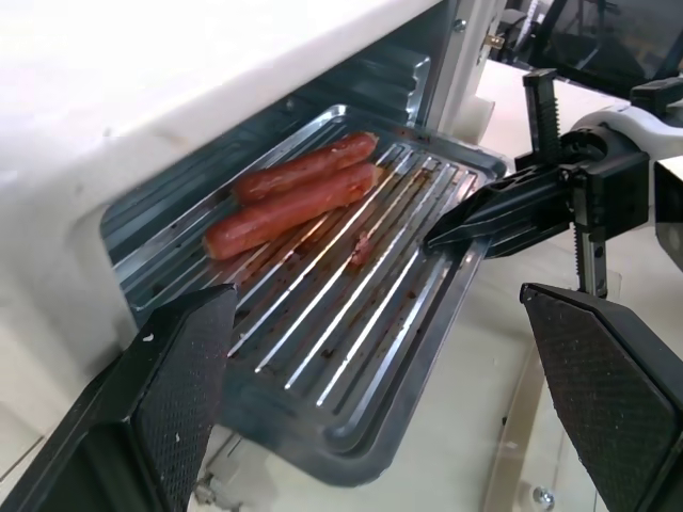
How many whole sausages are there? There are two whole sausages.
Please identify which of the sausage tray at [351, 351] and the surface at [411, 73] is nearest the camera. The sausage tray at [351, 351].
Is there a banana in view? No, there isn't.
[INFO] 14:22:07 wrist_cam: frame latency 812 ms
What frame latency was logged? The logged frame latency was 812 ms.
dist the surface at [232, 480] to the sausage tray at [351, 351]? ~8.9 cm.
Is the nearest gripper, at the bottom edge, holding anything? No, there is nothing between its black jaws.
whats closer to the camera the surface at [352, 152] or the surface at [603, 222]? The surface at [603, 222].
